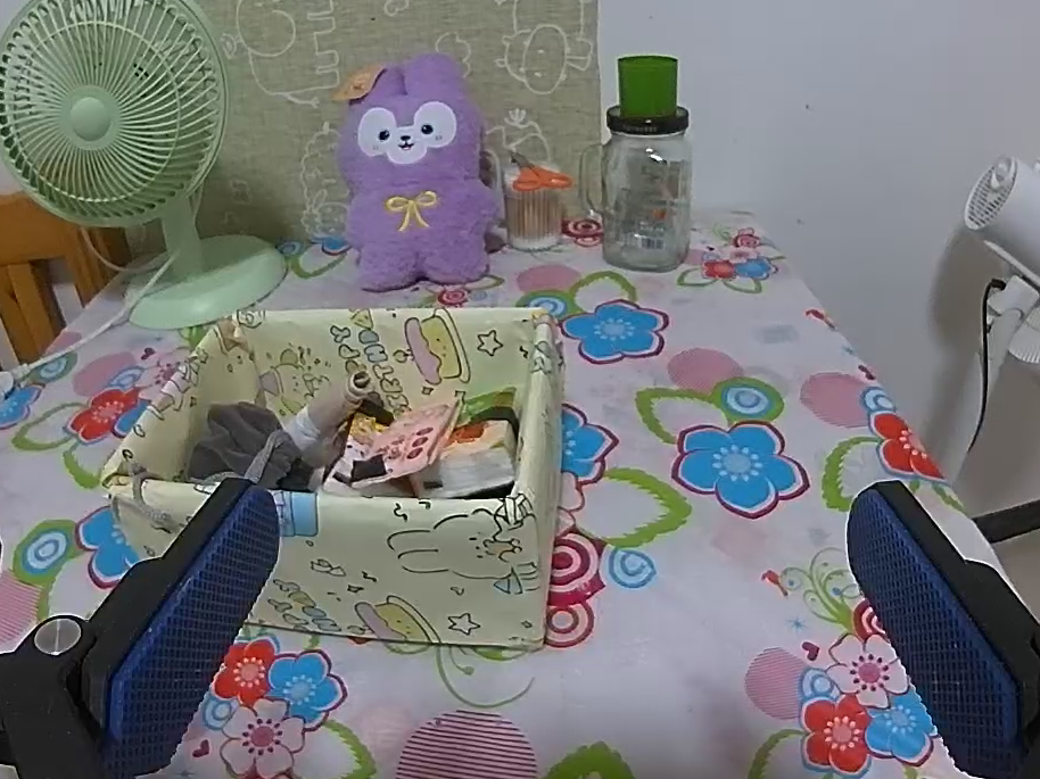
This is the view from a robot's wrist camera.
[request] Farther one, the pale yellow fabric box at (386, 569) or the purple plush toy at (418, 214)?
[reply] I'd go with the purple plush toy.
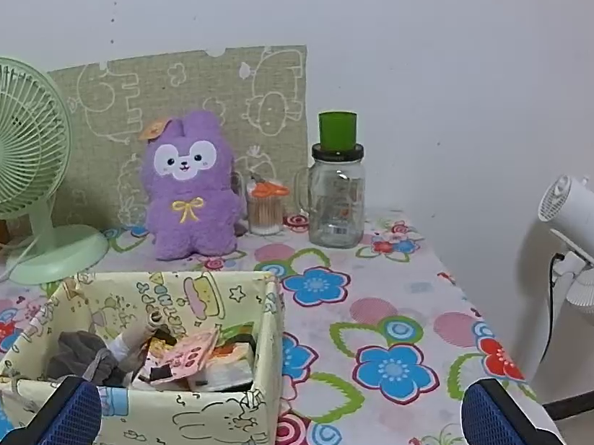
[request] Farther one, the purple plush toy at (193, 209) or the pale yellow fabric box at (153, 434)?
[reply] I'd go with the purple plush toy.
